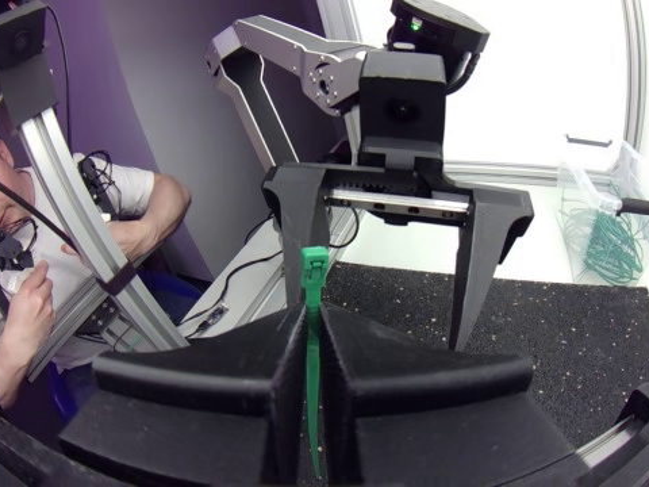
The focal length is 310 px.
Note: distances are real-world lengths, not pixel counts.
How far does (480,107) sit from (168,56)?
1.368 meters

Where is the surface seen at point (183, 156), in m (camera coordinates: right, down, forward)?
(-0.702, -0.429, 1.370)

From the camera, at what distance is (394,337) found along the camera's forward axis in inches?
2.49

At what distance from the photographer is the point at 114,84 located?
1.000 m

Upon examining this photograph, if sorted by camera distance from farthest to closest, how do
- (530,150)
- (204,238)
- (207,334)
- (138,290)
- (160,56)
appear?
(204,238) > (160,56) > (530,150) > (207,334) > (138,290)

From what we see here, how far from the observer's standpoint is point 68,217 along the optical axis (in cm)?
17.1

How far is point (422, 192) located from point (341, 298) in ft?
1.108

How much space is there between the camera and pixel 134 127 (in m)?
1.137

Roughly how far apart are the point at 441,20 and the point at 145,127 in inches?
54.71

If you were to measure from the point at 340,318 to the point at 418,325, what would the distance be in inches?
13.97

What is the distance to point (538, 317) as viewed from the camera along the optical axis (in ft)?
1.141

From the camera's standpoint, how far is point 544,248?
457 mm

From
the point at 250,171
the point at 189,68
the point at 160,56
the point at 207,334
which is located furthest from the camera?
the point at 250,171

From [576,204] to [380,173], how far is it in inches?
17.52

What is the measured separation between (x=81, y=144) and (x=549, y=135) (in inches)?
85.54

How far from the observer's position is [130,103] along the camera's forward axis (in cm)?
105.0

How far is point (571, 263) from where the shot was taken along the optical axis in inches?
16.02

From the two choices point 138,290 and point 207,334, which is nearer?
point 138,290

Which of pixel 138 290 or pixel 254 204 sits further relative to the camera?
pixel 254 204

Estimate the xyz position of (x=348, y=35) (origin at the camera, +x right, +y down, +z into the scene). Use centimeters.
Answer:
(5.8, -47.7, 59.1)

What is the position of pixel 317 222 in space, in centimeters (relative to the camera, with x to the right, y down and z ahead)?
(-0.4, -1.1, 15.8)

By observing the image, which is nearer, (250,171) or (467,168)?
(467,168)

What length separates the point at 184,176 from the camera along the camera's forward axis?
1.407 metres
